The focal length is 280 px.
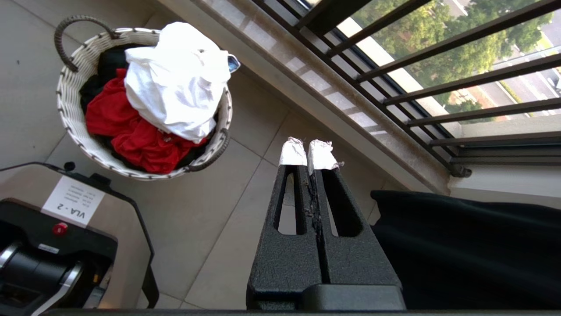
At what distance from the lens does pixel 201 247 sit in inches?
43.29

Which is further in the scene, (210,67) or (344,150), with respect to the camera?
(344,150)

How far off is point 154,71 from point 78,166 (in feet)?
1.995

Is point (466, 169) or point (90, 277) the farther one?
point (466, 169)

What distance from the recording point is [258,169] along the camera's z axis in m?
1.142

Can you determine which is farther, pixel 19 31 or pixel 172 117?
pixel 19 31

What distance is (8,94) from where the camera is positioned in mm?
871

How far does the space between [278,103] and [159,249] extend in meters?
0.716

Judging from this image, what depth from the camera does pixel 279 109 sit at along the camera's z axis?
3.748ft

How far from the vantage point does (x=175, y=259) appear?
42.17 inches

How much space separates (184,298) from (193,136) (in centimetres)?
77.2

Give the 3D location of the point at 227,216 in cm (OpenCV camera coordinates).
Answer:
(-22.2, 22.5, 111.9)

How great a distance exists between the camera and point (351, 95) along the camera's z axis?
1.013m

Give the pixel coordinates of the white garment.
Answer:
(175, 74)

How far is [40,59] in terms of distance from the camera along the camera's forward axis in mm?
886

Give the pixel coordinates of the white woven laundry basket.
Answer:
(70, 119)

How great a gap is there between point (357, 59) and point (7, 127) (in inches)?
44.64

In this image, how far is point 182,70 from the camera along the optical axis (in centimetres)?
60.8

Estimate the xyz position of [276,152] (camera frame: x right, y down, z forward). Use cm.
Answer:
(-2.9, -2.8, 115.5)
